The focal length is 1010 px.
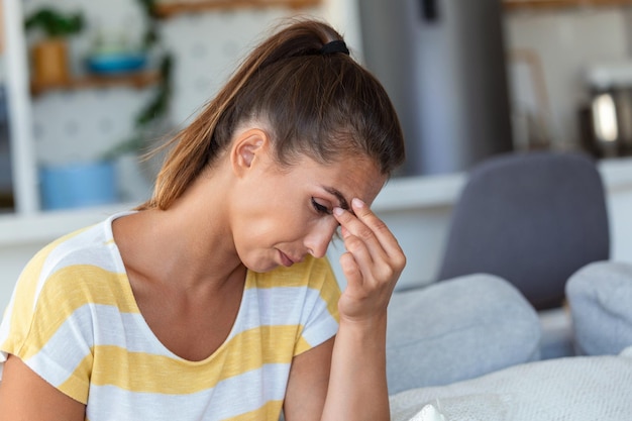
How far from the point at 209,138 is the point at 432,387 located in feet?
1.44

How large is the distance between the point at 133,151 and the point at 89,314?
3.57 m

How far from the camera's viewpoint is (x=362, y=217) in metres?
1.17

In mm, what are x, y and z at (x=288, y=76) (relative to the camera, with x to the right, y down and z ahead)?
(-33, -158, 1191)

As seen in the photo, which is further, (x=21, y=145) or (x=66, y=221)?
(x=21, y=145)

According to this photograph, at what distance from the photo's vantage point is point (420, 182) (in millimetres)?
2902

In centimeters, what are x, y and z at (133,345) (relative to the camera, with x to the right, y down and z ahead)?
(-21, 15, 115)

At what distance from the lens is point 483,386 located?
1.26 metres

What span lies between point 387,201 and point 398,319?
1406mm

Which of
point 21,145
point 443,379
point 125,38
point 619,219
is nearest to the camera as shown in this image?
point 443,379

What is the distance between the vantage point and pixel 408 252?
120 inches

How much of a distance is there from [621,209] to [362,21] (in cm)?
105

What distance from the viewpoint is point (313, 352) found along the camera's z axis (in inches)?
52.3

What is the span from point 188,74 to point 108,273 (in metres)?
3.88

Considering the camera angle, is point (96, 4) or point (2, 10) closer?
point (2, 10)

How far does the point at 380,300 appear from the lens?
3.94 feet

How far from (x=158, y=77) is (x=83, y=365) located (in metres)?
3.82

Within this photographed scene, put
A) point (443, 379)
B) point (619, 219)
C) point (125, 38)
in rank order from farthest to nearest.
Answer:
1. point (125, 38)
2. point (619, 219)
3. point (443, 379)

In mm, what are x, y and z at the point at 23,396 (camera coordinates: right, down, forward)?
(-302, 192, 1046)

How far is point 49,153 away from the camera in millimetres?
4699

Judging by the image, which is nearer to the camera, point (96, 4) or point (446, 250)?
point (446, 250)

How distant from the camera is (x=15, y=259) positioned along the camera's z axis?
271 cm

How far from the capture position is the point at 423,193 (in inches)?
114
